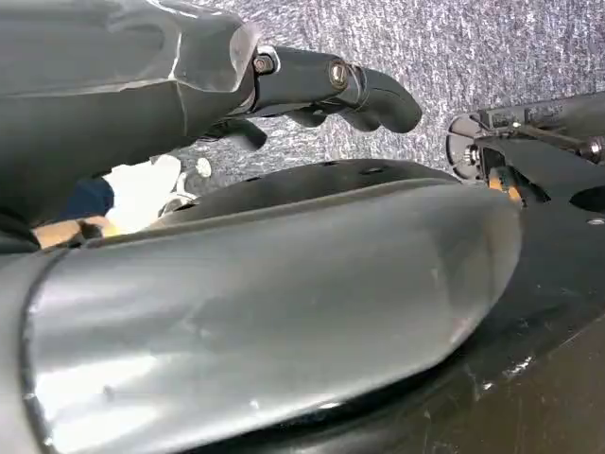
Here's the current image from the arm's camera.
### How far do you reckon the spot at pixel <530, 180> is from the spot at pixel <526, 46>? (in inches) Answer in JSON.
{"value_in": 14}

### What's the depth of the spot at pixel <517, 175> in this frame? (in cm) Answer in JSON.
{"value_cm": 31}

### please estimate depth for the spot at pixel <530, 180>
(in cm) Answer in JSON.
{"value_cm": 28}

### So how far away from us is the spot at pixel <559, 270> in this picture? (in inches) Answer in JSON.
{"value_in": 5}

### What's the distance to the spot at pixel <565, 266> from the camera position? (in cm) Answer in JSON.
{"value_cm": 14}

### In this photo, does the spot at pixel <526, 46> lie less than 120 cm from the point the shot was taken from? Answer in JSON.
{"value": true}

